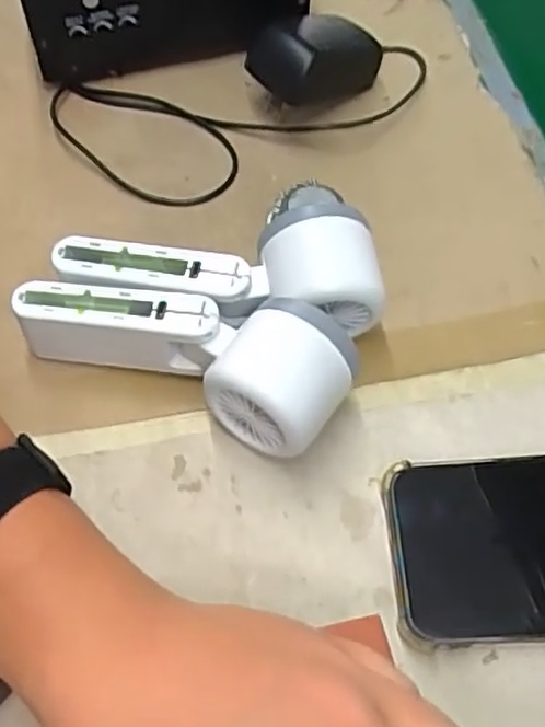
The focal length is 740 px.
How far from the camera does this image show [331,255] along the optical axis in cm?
38.3

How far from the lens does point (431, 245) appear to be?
0.431 m

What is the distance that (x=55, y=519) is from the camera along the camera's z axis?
0.255 meters

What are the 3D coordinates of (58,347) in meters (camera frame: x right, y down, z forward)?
(-0.111, -0.008, 0.373)

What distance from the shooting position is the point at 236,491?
353 mm

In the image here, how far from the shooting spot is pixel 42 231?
0.414m

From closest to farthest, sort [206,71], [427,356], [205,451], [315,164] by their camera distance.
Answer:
[205,451] < [427,356] < [315,164] < [206,71]

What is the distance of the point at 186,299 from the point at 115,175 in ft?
0.444

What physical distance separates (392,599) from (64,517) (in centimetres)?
15.4

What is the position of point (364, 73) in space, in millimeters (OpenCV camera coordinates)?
(60, -189, 483)

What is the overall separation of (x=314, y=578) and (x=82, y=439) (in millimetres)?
129

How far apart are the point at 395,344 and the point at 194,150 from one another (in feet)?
0.578

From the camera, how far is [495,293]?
0.412 m

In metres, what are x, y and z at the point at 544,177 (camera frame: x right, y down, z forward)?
(0.161, -0.112, 0.456)

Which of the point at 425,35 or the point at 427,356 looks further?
the point at 425,35

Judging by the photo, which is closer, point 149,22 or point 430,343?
point 430,343

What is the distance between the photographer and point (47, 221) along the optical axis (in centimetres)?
41.9

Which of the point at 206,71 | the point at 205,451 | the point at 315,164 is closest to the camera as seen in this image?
the point at 205,451

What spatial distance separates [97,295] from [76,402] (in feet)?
0.213

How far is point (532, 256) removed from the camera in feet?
1.382

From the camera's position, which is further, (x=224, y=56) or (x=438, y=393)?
(x=224, y=56)

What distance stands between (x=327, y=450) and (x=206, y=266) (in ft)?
0.356

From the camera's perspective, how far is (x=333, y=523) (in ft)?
1.149
